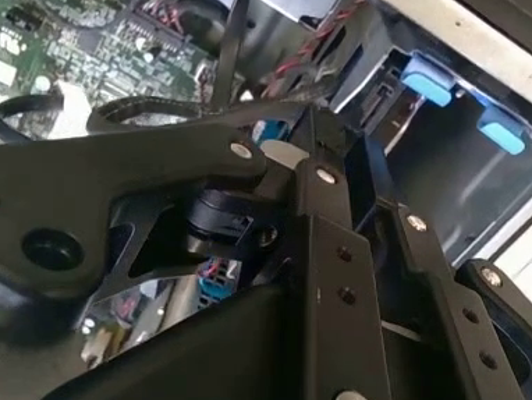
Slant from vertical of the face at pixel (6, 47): 88 degrees
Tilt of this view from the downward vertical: 34 degrees
